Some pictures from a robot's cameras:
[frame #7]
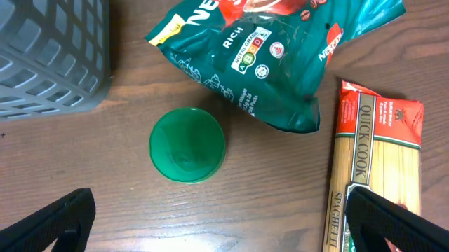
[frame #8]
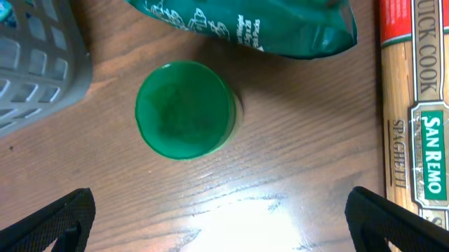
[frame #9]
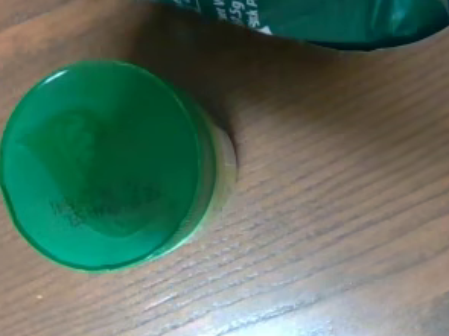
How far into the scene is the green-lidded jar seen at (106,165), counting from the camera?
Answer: Roughly 15.1 cm.
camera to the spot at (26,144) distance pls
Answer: Roughly 15.5 cm.
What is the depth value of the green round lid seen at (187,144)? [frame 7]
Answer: Roughly 19.2 cm.
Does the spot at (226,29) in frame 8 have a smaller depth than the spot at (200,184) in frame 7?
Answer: Yes.
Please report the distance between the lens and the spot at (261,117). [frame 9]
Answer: Roughly 22.7 cm.
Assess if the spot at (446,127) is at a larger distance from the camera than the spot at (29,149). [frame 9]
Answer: Yes.
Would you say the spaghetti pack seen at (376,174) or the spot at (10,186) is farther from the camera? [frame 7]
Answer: The spot at (10,186).
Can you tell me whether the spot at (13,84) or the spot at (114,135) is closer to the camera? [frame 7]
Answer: The spot at (13,84).
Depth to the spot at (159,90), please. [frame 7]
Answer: Roughly 29.3 cm.
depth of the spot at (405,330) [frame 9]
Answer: Roughly 21.5 cm.
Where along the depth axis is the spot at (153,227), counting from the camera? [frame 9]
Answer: Roughly 14.8 cm.
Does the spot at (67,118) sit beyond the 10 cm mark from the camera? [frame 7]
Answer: Yes.
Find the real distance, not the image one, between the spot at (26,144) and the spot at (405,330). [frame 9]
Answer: Roughly 17.3 cm.
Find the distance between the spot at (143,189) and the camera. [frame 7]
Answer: Roughly 26.6 cm.
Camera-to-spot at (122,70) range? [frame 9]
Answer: Roughly 15.0 cm.
